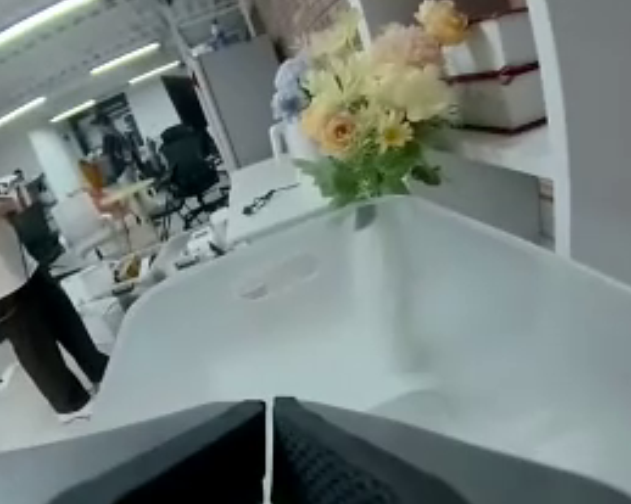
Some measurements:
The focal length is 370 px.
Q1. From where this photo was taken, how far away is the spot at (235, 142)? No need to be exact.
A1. 239 cm

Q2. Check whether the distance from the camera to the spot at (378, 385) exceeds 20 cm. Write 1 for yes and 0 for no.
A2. 1

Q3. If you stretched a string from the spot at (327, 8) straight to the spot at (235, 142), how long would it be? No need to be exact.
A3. 128 cm

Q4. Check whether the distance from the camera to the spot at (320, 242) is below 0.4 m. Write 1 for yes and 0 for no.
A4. 1

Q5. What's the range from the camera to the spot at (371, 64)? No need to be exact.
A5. 30 cm

